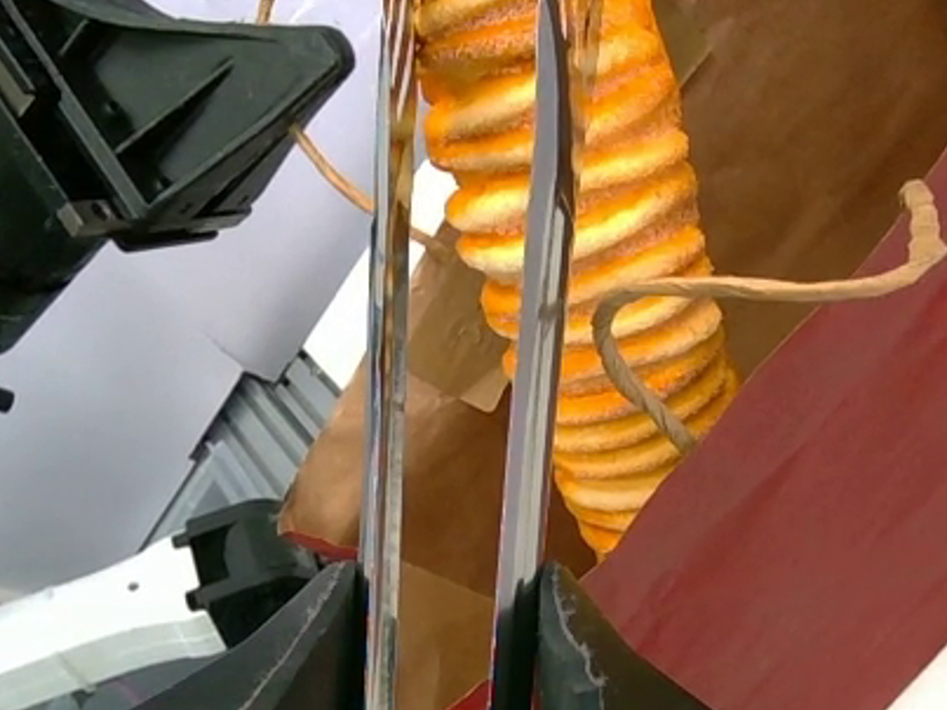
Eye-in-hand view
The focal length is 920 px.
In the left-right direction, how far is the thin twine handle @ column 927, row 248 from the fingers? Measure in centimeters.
It comes to 11.2 cm right.

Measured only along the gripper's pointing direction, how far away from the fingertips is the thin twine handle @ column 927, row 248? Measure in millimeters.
That'd be 104 mm.

